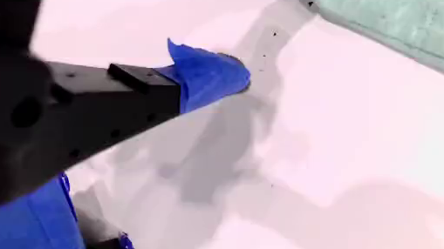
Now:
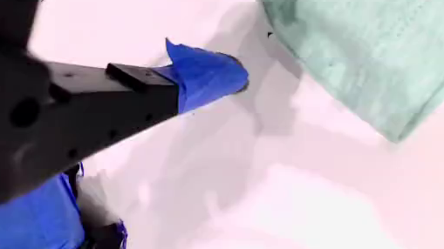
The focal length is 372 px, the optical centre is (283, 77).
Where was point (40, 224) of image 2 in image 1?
[44, 227]
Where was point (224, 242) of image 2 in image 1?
[247, 247]
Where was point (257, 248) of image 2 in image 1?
[288, 247]
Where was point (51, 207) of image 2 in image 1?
[54, 210]
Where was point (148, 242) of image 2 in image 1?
out of view
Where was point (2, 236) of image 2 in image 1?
[2, 238]
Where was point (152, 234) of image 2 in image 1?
out of view
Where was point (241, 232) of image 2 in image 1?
[267, 231]
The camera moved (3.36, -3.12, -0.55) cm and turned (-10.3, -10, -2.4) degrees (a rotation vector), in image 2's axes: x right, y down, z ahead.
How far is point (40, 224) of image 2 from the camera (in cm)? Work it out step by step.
Same point in image 1: (44, 227)
Lens distortion: too large to triangulate
Depth ≈ 12.9 cm
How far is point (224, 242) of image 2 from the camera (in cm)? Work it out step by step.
Same point in image 1: (247, 247)
Lens distortion: too large to triangulate
Depth ≈ 15.4 cm
